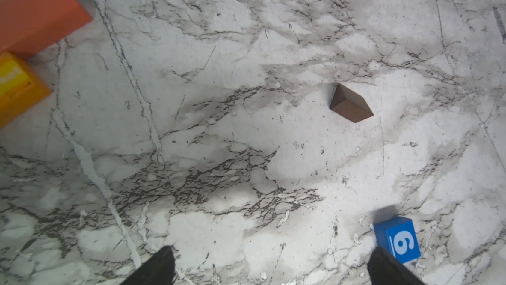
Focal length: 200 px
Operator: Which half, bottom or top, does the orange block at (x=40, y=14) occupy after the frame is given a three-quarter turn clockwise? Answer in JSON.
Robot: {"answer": "bottom"}
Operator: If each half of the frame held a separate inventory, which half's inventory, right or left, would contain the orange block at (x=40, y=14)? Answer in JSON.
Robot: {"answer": "left"}
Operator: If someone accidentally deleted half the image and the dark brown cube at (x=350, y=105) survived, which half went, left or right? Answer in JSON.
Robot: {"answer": "left"}
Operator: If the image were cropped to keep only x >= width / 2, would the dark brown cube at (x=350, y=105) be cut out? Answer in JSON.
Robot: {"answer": "no"}
